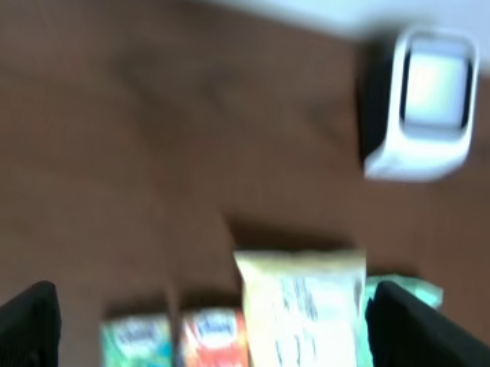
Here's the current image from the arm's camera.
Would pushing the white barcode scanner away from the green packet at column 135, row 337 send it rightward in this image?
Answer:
yes
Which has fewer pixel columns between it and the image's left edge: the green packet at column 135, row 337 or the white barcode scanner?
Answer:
the green packet
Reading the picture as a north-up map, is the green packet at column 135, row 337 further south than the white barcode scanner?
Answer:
yes
